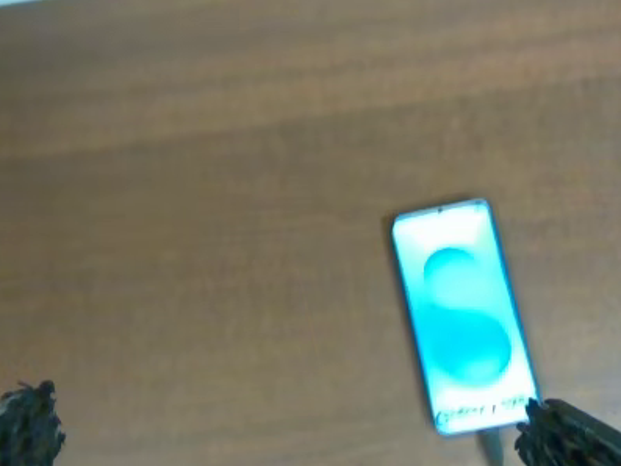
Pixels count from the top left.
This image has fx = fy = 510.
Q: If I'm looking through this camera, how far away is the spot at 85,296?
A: 39.6 cm
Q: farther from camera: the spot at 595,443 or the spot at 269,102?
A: the spot at 269,102
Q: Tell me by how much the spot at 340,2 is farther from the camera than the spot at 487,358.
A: 7.1 cm
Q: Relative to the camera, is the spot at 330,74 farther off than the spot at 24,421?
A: yes
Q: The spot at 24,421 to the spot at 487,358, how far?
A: 33.2 cm
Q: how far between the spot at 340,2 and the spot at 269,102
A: 10.6 cm
